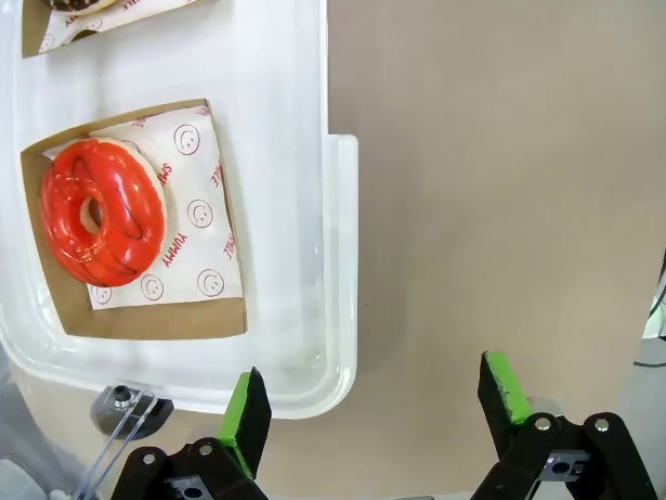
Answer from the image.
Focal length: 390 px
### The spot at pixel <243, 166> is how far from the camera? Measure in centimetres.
Approximately 22.0cm

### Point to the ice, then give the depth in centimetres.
I can't tell, because I don't see any ice.

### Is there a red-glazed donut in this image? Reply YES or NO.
YES

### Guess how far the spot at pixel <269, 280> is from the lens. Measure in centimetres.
Approximately 24.1cm

